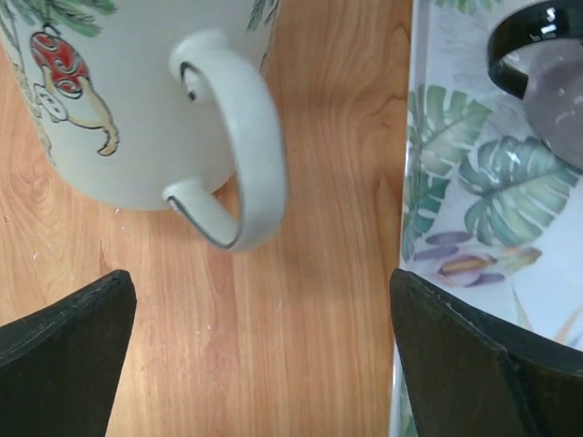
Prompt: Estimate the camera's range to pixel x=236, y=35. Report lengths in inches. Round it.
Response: 6

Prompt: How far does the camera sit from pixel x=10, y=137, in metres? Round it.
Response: 0.25

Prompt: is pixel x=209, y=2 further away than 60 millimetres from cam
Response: yes

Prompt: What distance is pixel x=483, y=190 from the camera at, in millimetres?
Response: 244

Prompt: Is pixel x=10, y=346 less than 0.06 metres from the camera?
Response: no

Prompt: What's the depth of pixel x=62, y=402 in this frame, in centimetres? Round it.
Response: 9

